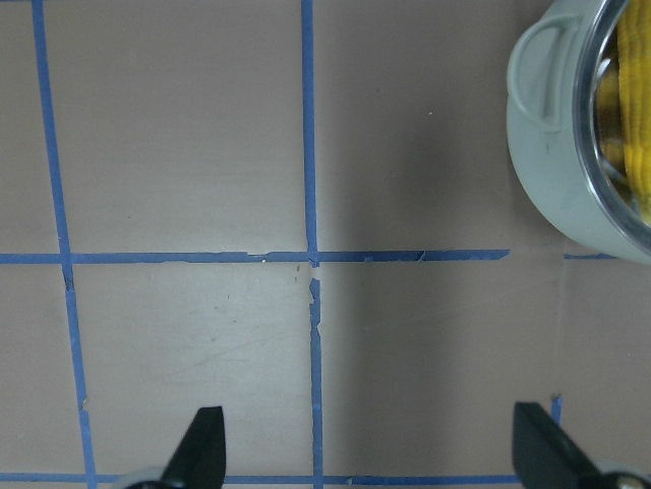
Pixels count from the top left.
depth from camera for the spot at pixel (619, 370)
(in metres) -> roughly 0.460 metres
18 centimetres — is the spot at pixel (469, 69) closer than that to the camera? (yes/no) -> no
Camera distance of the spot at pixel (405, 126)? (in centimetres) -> roughly 42.5 centimetres
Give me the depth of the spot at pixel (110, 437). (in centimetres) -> roughly 48.8 centimetres
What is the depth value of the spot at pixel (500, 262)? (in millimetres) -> roughly 444 millimetres
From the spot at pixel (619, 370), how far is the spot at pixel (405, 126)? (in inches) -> roughly 12.5 inches
